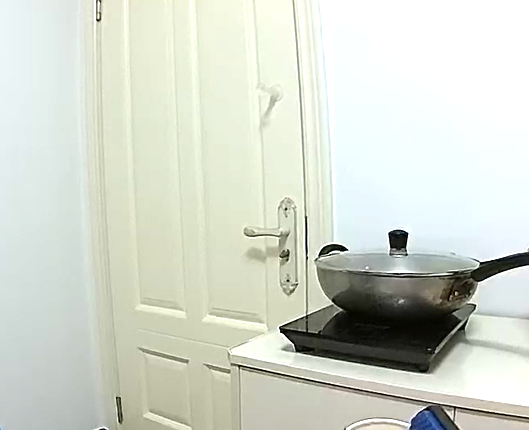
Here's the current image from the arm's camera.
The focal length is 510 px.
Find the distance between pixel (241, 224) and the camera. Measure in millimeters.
Pixel (241, 224) is at a depth of 1428mm.
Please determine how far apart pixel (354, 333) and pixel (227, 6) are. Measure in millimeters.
A string stretched from pixel (354, 333) to pixel (227, 6) would measure 1038mm.
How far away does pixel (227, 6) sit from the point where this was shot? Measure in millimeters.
Pixel (227, 6) sits 1412mm from the camera.
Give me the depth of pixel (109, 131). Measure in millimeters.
The scene depth at pixel (109, 131) is 1730mm.
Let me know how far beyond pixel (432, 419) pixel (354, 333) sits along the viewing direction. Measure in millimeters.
Compared with pixel (432, 419), pixel (354, 333) is farther from the lens by 706mm.
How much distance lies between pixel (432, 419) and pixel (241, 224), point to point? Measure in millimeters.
In the real scene, pixel (432, 419) and pixel (241, 224) are separated by 1331mm, point to point.
